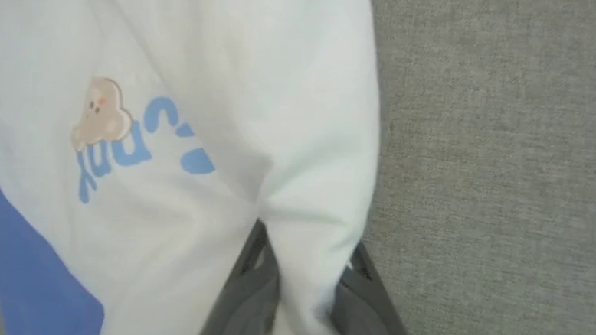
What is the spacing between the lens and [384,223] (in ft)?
0.455

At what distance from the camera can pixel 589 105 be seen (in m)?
0.123

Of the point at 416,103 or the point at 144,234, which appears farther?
the point at 416,103

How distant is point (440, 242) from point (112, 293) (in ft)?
0.374

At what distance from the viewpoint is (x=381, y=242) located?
0.453 ft

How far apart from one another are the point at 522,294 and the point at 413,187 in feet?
0.165

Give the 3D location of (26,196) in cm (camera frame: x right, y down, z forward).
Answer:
(-10.4, 1.1, 13.9)

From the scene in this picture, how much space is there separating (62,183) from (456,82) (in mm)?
145

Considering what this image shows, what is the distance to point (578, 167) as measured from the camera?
0.124 metres

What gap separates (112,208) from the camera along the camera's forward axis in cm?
12.2

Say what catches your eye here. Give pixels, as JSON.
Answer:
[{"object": "garment", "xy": [198, 105]}]

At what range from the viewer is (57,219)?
0.133 metres

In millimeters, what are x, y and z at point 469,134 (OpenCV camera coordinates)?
(60, -11, 133)

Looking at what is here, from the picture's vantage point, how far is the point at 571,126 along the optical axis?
12.5 centimetres

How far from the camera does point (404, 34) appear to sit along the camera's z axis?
5.55 inches

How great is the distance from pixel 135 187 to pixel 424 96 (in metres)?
0.104
